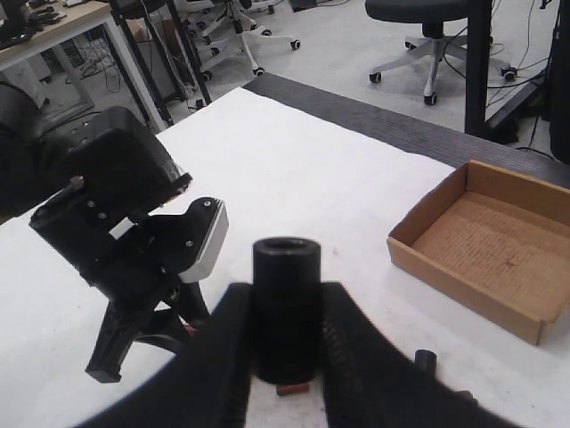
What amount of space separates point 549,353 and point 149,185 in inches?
13.80

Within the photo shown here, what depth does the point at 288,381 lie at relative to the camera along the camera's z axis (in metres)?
0.10

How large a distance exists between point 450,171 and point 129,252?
402 mm

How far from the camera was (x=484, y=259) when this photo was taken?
44.7 cm

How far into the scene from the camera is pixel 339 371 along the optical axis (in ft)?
0.29

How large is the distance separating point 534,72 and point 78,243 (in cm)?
207.3

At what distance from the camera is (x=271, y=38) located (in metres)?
2.85

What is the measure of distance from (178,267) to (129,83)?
7.189 ft

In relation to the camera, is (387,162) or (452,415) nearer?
(452,415)

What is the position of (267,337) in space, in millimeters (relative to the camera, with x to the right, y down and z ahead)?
(-4, 34, 105)

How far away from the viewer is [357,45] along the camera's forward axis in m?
2.58

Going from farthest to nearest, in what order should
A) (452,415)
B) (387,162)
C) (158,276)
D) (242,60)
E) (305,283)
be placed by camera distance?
1. (242,60)
2. (387,162)
3. (158,276)
4. (305,283)
5. (452,415)

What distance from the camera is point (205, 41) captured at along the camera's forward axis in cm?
312.4

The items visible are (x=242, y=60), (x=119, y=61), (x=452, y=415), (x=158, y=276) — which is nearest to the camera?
(x=452, y=415)

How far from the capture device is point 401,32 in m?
2.57

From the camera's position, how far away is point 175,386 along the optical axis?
7.1 centimetres

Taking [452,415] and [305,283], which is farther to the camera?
[305,283]

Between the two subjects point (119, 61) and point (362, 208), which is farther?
point (119, 61)

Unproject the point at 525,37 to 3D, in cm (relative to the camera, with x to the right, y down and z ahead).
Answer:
(117.3, -75.9, 215.5)

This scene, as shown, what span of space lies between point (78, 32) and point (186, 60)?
2.841ft

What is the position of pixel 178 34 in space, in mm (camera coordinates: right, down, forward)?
(-562, -830, 2298)

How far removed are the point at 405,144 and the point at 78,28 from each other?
1466 millimetres

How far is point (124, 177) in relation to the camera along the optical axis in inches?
12.03
